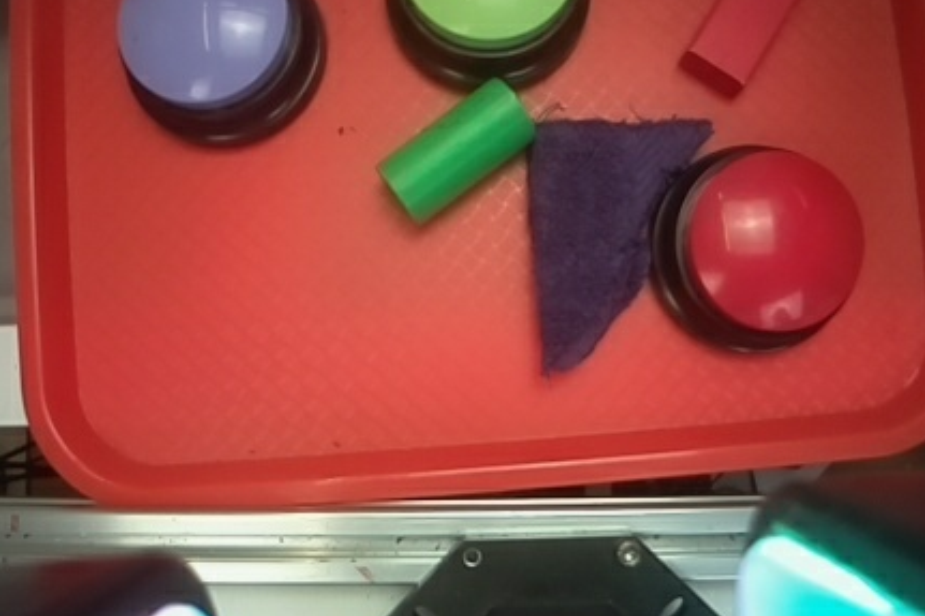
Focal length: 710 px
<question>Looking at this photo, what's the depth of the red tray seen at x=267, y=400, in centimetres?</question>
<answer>29.7 cm</answer>
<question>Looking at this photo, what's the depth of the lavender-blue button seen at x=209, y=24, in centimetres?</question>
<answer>27.0 cm</answer>
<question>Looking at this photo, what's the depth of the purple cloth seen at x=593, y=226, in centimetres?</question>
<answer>28.5 cm</answer>
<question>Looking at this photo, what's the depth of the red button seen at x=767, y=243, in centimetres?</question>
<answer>27.1 cm</answer>
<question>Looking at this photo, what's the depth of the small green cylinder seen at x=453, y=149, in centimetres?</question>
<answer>27.6 cm</answer>
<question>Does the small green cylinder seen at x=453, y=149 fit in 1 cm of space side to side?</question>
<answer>no</answer>
